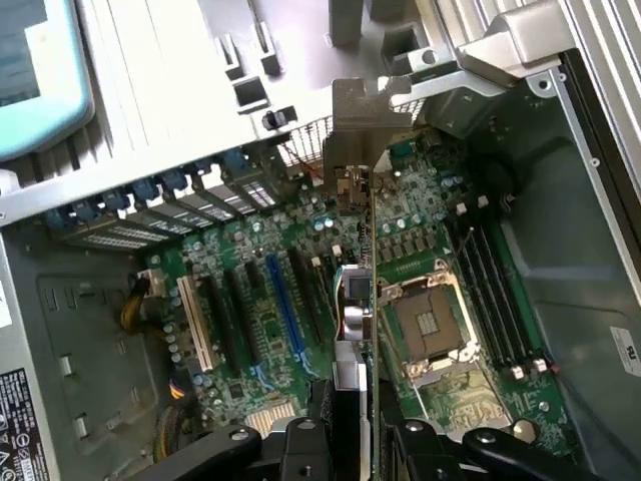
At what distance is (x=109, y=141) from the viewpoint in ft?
1.330

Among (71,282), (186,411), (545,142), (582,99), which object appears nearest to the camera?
(582,99)

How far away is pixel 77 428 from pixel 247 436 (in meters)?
0.206

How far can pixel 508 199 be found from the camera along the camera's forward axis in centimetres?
33.2

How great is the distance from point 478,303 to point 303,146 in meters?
0.205

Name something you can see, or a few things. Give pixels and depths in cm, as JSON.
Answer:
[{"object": "CPU socket", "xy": [433, 326], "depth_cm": 35.2}]

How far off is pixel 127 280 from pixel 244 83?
0.206 meters

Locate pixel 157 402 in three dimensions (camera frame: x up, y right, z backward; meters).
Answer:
(-0.133, -0.137, -0.330)

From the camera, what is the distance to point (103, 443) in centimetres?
25.4

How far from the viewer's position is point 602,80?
1.261 feet

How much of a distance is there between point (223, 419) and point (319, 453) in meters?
0.305

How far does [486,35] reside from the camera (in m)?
0.240

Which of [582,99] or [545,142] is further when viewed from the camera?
[545,142]

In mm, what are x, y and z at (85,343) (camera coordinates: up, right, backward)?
(-67, -160, -268)

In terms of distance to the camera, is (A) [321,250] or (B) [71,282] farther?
(A) [321,250]

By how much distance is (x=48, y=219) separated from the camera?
0.825 ft

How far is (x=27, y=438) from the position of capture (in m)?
0.214

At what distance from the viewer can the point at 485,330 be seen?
1.138 feet
